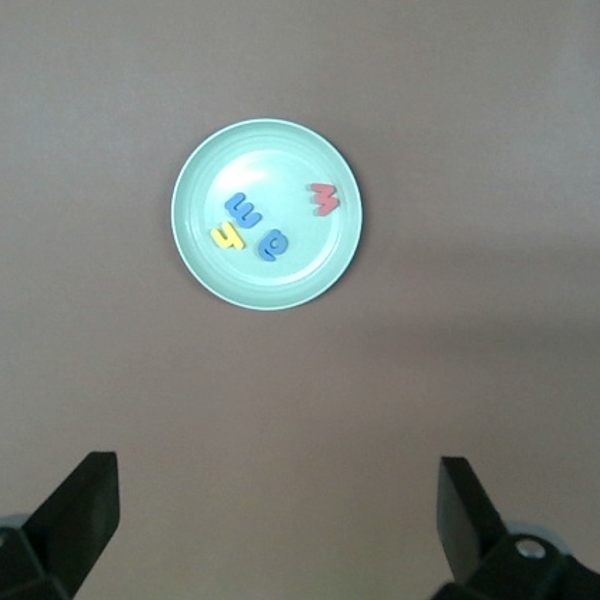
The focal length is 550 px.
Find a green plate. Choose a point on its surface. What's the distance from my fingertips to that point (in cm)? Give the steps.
Where the fingertips would meet: pixel (279, 483), depth ≈ 16.4 cm
Green plate: pixel (267, 278), depth ≈ 59.5 cm
Ahead = object depth - fingertip depth = 59.5 - 16.4 = 43.1 cm
Right of the fingertips ≈ -4.0 cm
Down from the fingertips ≈ -6.0 cm
Distance = √(ahead² + right² + down²) = √(43.1² + (-4.0)² + (-6.0)²) = 43.7 cm
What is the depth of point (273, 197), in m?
0.583
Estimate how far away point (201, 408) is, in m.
0.630
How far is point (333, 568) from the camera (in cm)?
66.4
